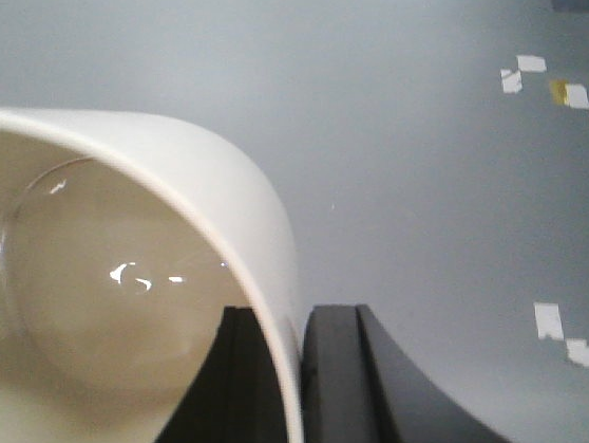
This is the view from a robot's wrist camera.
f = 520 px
Between the white bin at [116, 282] and the point at [418, 279], which is nearer the lens? Format: JSON
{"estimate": "white bin at [116, 282]"}
Taking the point at [417, 371] as the closer one, how much farther is the point at [454, 134] in millimetres? Format: JSON
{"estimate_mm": 1229}
The grey floor at [412, 124] is how far from the camera in millimetres? Format: JSON
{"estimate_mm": 1303}
